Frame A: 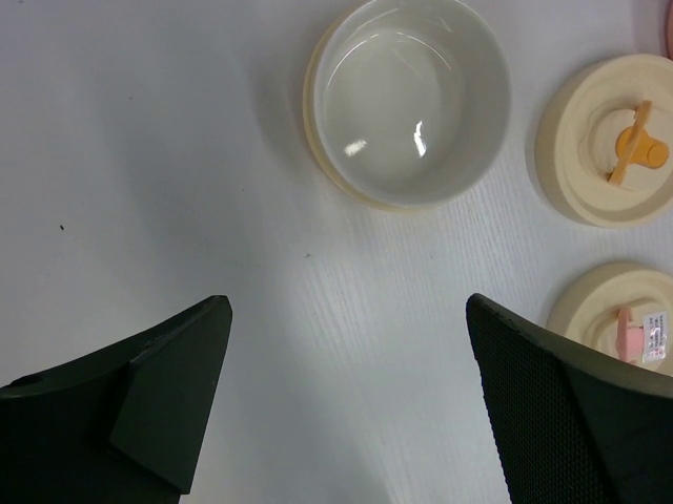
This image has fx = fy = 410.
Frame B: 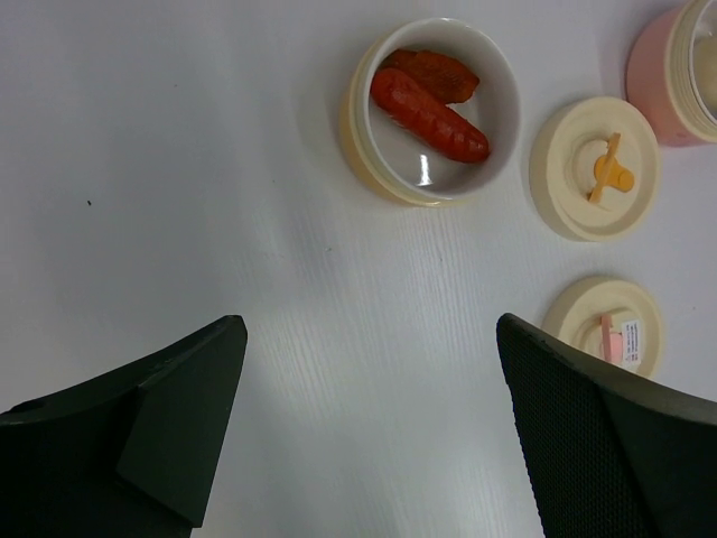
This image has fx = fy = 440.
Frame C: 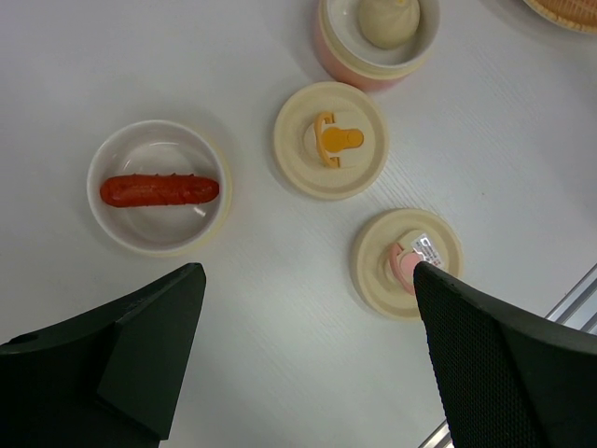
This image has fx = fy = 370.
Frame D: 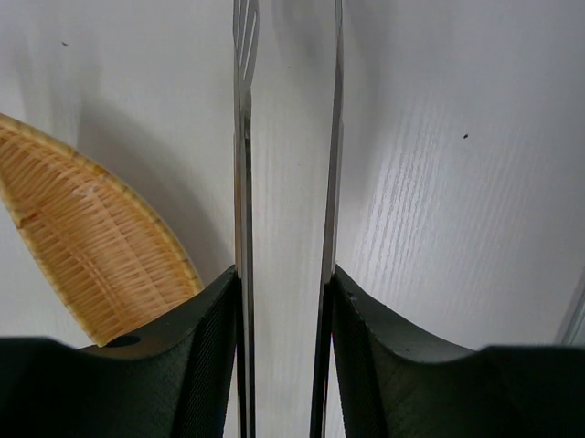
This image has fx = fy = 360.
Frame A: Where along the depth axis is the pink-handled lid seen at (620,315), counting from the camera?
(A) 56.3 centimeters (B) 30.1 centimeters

B

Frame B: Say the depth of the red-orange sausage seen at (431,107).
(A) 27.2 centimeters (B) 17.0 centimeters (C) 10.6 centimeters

A

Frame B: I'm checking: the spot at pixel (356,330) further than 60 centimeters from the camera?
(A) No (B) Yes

A

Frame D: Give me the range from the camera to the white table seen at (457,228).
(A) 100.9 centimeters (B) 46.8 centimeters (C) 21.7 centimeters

C

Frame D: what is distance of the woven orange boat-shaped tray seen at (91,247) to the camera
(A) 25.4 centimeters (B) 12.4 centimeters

A

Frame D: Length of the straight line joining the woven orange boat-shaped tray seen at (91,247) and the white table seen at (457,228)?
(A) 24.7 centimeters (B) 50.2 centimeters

A

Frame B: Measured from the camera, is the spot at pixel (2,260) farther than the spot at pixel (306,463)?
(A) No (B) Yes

A

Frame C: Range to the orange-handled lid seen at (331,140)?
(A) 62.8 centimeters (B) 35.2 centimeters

B

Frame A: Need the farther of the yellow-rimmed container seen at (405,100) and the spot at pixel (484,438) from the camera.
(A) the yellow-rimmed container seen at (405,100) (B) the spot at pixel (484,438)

B

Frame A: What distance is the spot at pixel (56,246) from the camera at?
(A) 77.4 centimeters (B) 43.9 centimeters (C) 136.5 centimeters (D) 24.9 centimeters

D

